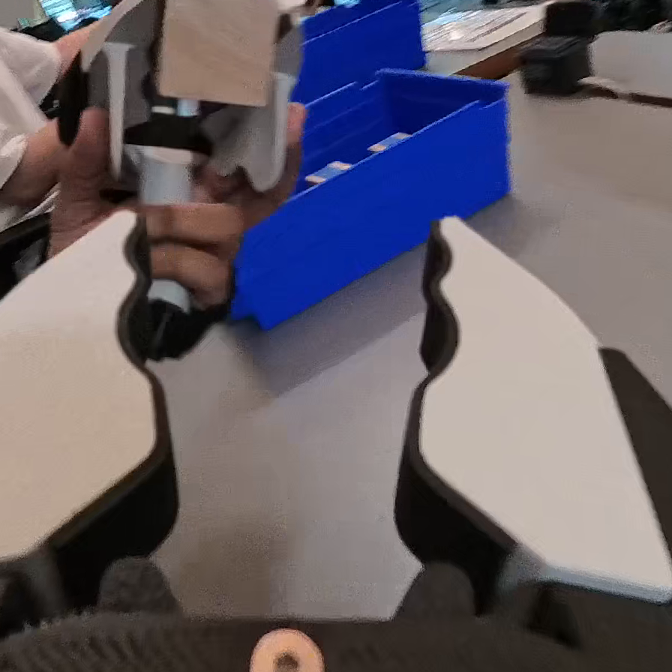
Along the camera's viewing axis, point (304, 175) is 656 millimeters out.
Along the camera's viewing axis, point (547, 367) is 92 millimeters out.
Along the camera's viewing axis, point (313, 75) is 795 millimeters out.
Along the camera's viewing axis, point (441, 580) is 66 millimeters out.
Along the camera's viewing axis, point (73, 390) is 82 millimeters out.
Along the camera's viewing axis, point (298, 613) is 312 millimeters out.
